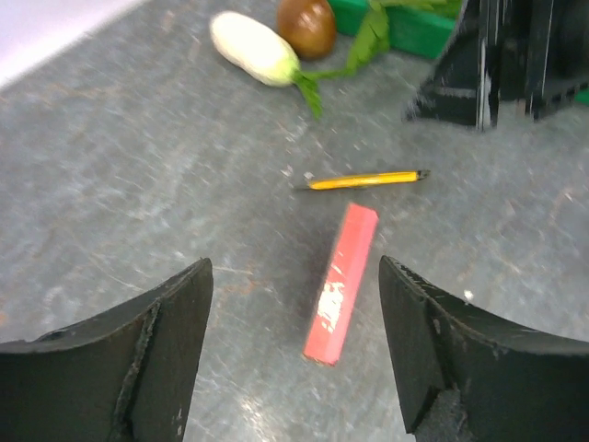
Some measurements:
From the viewpoint of this shot, is pixel (410, 205) under 90cm away? (yes/no) Yes
From the viewpoint of this shot, is pixel (541, 36) under 10cm away? (yes/no) No
From the viewpoint of this shot, is pixel (450, 58) under 10cm away? (yes/no) No
From the viewpoint of this shot, is pixel (5, 125) under 90cm away? (yes/no) Yes
